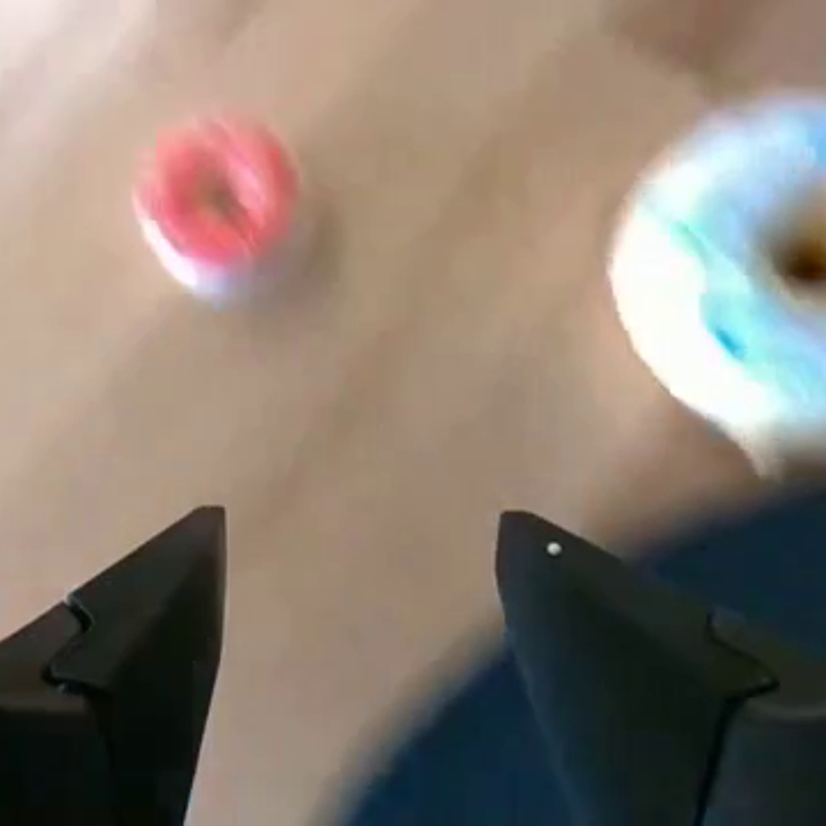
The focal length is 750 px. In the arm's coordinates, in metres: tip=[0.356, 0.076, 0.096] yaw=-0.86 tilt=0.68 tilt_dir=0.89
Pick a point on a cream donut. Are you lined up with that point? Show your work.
Cream donut: at (808, 255)
Where the gripper would land if it went straight down: (399, 599)
Error right in the picture ≈ 0.102 m
Error up in the picture ≈ 0.076 m
Picture right, in the arm's axes = (cos(yaw), sin(yaw)) = (cos(-0.86), sin(-0.86)) = (0.652, -0.758)
Picture up, in the arm's axes = (-sin(yaw), cos(yaw)) = (0.758, 0.652)
Move = error right · picture right + error up · picture up = 0.102 · (0.652, -0.758) + 0.076 · (0.758, 0.652) = (0.124, -0.028) m
New position = tip + move = (0.356, 0.076) + (0.124, -0.028) = (0.480, 0.048) m
Length of the move = √(0.124² + (-0.028)²) = 0.127 m
Lined up (within 0.02 m)? 0.127 ≥ 0.02, so no
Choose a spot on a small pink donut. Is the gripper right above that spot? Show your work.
Small pink donut: at (216, 203)
Where the gripper would land if it went straight down: (399, 599)
Error right in the picture ≈ -0.046 m
Error up in the picture ≈ 0.109 m
Picture right, in the arm's axes = (cos(yaw), sin(yaw)) = (cos(-0.86), sin(-0.86)) = (0.652, -0.758)
Picture up, in the arm's axes = (-sin(yaw), cos(yaw)) = (0.758, 0.652)
Move = error right · picture right + error up · picture up = -0.046 · (0.652, -0.758) + 0.109 · (0.758, 0.652) = (0.053, 0.106) m
New position = tip + move = (0.356, 0.076) + (0.053, 0.106) = (0.409, 0.182) m
Length of the move = √(0.053² + 0.106²) = 0.119 m
Lined up (within 0.02 m)? 0.119 ≥ 0.02, so no
